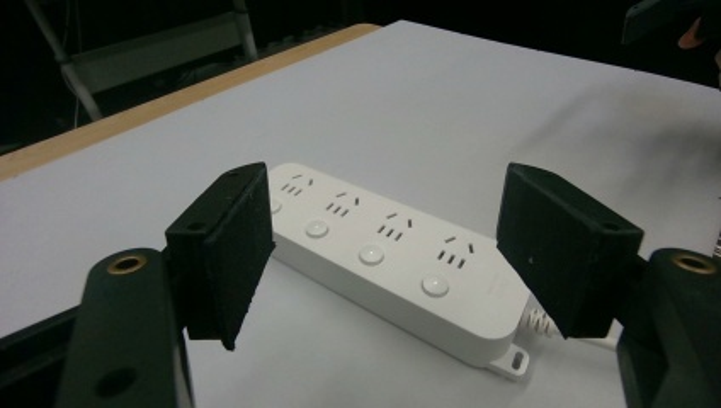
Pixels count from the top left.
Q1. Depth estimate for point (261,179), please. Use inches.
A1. Point (261,179) sits about 4.0 inches away.

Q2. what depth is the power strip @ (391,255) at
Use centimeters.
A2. Somewhere near 22.6 centimeters.

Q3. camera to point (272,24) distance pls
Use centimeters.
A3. That's 201.2 centimeters.

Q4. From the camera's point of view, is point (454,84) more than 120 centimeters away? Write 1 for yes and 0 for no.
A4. 0

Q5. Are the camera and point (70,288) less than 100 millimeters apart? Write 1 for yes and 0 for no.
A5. 0

